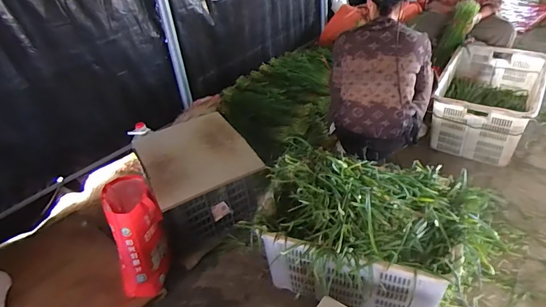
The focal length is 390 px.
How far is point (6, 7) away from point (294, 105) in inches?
50.32

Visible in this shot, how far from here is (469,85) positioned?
2089mm

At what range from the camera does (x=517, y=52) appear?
211.9 cm

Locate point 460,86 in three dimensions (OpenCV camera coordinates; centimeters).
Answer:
(101.9, -36.3, 209.1)

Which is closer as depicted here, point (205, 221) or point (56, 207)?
point (205, 221)

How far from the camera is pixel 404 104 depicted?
1.49 metres

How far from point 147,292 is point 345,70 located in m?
1.15

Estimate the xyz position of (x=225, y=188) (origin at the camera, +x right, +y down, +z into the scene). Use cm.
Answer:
(-20.1, 14.7, 162.4)

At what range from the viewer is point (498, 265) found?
1.48 metres

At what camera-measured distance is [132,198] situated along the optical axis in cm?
138.6

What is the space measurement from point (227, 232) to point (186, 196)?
276 millimetres

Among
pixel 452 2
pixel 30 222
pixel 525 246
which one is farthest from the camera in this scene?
pixel 452 2

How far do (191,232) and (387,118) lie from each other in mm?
911

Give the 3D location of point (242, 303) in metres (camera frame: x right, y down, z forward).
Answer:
(-0.115, 0.568, 1.458)

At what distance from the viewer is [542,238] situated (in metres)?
1.54

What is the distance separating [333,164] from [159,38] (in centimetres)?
118.3

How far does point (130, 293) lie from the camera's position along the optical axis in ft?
4.78

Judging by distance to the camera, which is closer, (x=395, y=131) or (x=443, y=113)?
(x=395, y=131)

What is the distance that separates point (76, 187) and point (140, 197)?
0.84m

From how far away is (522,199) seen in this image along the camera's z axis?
5.463ft

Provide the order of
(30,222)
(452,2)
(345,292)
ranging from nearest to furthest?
(345,292)
(30,222)
(452,2)

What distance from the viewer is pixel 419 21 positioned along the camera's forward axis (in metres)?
2.41
